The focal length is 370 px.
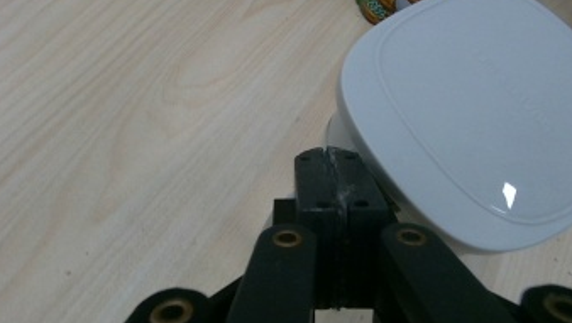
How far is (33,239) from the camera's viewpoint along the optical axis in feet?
0.580

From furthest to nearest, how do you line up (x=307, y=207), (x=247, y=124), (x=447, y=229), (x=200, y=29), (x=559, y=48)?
(x=200, y=29)
(x=247, y=124)
(x=559, y=48)
(x=447, y=229)
(x=307, y=207)

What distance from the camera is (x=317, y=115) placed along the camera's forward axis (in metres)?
0.225

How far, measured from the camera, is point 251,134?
8.42 inches

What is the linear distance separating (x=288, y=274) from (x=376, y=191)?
0.116ft

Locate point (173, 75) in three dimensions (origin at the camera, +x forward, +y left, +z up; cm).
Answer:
(22.3, 6.8, 5.2)

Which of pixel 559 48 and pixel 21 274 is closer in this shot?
pixel 559 48

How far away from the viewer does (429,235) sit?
73mm

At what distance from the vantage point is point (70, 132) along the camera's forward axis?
0.656ft

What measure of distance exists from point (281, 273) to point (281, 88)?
17.7 centimetres

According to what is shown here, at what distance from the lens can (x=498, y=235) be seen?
0.362 feet

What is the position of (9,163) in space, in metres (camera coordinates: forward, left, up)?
(0.189, 0.140, -0.001)

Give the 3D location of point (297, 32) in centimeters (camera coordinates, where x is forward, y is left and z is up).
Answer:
(24.8, -0.8, 8.8)

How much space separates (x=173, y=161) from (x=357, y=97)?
11.6 centimetres

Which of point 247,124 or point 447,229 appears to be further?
point 247,124

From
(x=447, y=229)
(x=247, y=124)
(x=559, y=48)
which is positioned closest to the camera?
(x=447, y=229)

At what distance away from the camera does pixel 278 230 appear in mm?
76

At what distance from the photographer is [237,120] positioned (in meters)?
0.216

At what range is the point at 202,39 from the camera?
0.772ft

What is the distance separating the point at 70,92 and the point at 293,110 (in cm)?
12.8

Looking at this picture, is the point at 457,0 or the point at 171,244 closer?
the point at 457,0

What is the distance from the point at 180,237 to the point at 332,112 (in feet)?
0.375
